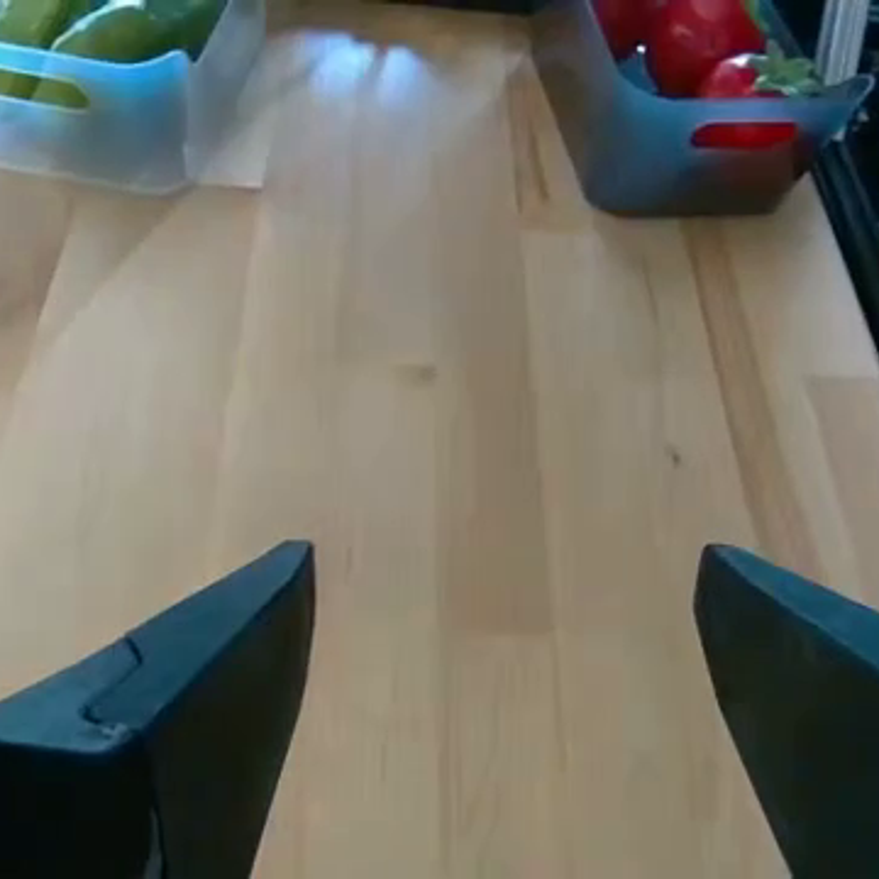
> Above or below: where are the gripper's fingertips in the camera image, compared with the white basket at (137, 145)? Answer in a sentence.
In the camera image, the gripper's fingertips are below the white basket at (137, 145).
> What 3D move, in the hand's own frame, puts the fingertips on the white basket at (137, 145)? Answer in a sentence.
The fingertips need to go 16 centimetres left, 6 centimetres up and 32 centimetres forward.
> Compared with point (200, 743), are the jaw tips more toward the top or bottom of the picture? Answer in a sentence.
The jaw tips are closer to the top edge than point (200, 743).
